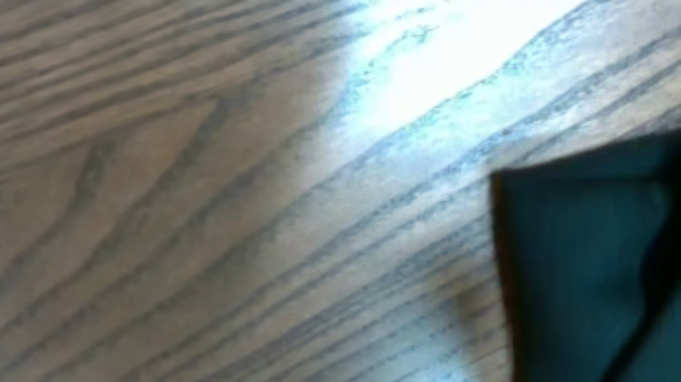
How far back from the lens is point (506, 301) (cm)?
17.9 cm
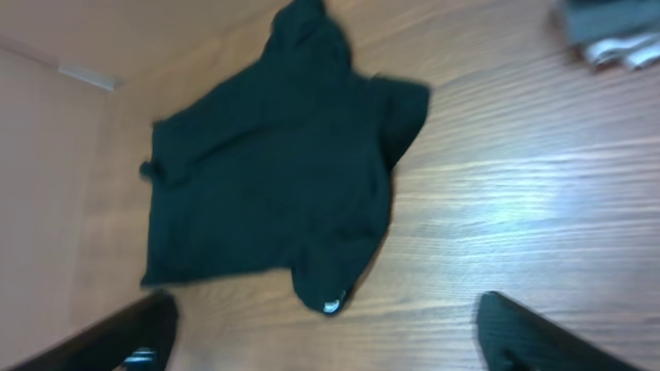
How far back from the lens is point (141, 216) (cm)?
76.2 cm
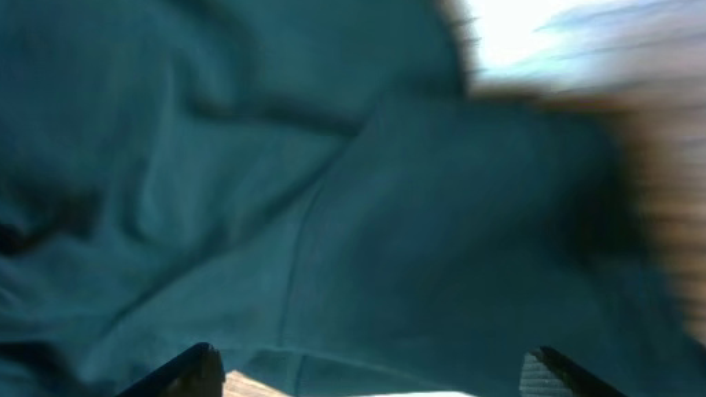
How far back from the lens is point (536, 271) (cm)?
15.1 cm
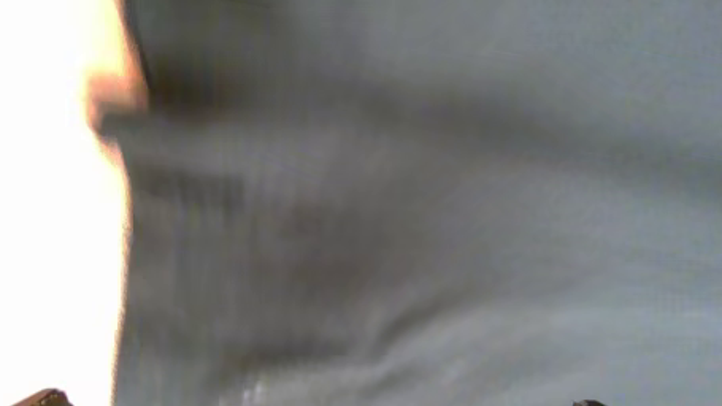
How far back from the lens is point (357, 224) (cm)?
18.1 cm
